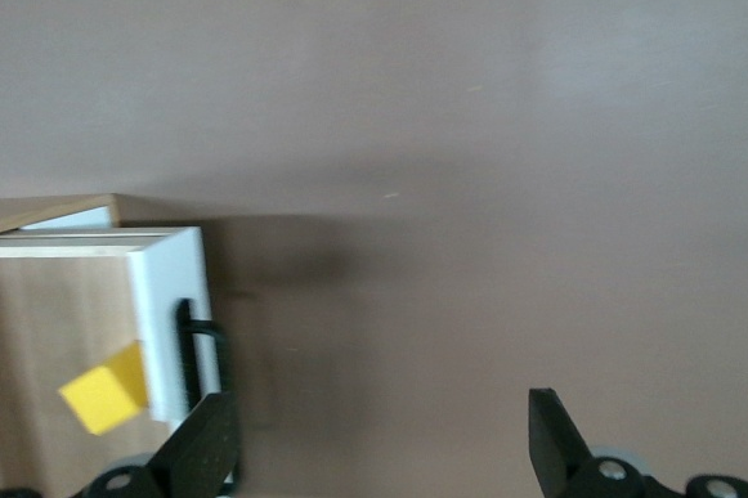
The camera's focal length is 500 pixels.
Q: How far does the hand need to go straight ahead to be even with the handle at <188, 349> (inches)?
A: Approx. 10.0in
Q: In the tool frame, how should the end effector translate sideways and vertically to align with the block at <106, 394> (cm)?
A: Left: 25.3cm / down: 12.3cm
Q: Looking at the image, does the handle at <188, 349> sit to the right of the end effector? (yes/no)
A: No
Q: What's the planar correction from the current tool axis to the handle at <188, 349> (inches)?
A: Left: 7.1in / down: 3.3in
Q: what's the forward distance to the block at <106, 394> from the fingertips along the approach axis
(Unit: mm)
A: Approx. 252mm
